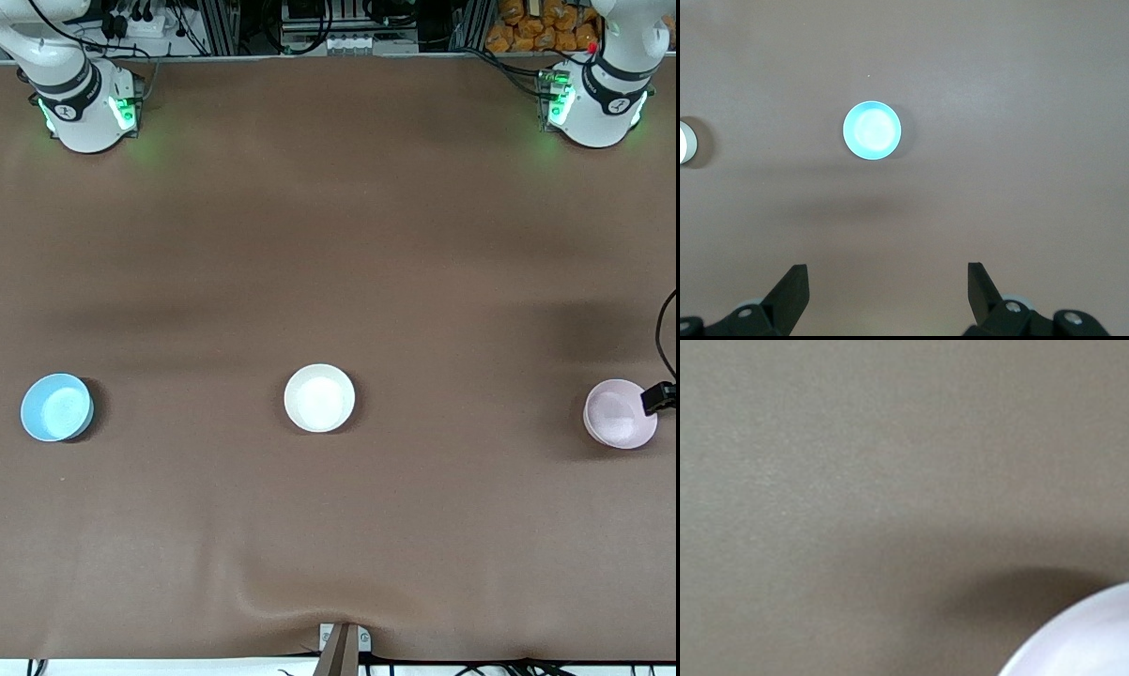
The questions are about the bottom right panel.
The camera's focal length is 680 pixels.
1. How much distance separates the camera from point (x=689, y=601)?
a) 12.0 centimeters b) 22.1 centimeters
b
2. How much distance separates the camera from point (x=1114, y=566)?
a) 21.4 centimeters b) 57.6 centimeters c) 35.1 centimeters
a
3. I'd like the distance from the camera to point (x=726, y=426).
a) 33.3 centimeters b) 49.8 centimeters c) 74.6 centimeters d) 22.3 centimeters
d
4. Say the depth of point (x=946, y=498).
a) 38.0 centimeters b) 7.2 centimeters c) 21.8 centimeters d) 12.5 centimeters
c
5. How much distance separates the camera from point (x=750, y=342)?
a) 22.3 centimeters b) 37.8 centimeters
a
